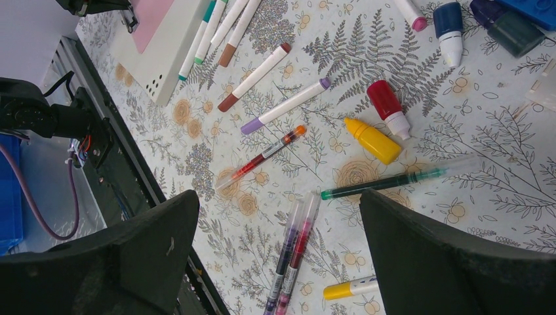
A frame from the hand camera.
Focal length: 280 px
Distance, the small yellow bottle at (372, 140) to the point at (331, 145), in centimetres? No need to be exact. Answer in JSON.
Answer:
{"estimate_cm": 5}
Find the distance between the point at (450, 60) and the camera. In centimetres, please. No need to be exact. Answer in JSON.
Answer:
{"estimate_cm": 24}
I'd like the distance from the camera to the small yellow bottle at (372, 140). In centimetres, please. No need to be exact. Answer in JSON.
Answer:
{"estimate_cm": 26}
Can you see whether the green pen at (387, 182) or the point at (234, 193) is farther from the camera? Answer in JSON.
Answer:
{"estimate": "point at (234, 193)"}
Estimate depth: the point at (346, 134). In centimetres, please. No need to be exact. Answer in JSON.
Answer:
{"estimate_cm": 29}
distance from camera to the point at (143, 227), in centimetres? No need to be exact. Answer in JSON.
Answer:
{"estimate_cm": 9}
How long would a straight line from the point at (396, 290) to the green pen at (387, 182) be, in centimetres? No need to be exact. Answer in JSON.
Answer:
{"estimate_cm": 17}
I want to know how far the point at (143, 227) is from the point at (346, 134). In centimetres, please. No need to be exact. Answer in JSON.
Answer:
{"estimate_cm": 24}
